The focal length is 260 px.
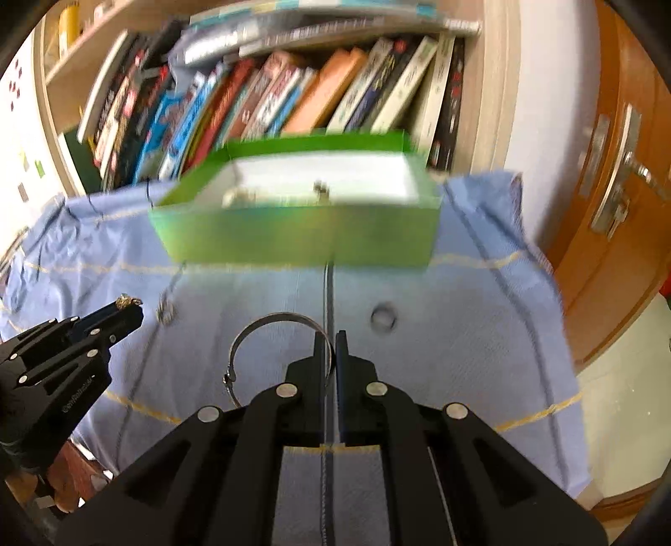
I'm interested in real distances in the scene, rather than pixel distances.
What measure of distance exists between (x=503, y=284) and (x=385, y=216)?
0.134m

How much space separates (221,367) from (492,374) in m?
0.202

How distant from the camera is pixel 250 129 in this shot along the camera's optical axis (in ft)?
1.097

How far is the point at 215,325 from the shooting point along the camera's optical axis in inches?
7.97

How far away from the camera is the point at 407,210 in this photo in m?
0.186

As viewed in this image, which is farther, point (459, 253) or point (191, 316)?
point (459, 253)

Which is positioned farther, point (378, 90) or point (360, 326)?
point (378, 90)

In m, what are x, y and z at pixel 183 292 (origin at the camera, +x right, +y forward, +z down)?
(-0.149, 0.230, 0.019)

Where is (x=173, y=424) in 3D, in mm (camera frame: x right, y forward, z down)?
(-116, 139, 110)

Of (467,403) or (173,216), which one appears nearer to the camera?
(467,403)

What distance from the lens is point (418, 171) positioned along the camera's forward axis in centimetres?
24.8

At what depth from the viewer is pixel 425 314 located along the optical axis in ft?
0.645

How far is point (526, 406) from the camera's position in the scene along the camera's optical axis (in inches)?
4.98

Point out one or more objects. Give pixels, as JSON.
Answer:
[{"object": "silver ring", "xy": [167, 313]}, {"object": "wooden door", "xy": [620, 189]}, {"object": "dark ring", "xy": [383, 320]}, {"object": "thin silver bangle", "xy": [272, 318]}]

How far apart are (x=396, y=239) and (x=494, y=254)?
0.412ft

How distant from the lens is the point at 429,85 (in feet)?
0.872

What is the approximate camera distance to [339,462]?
0.124 metres

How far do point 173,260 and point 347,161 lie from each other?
27.3 centimetres
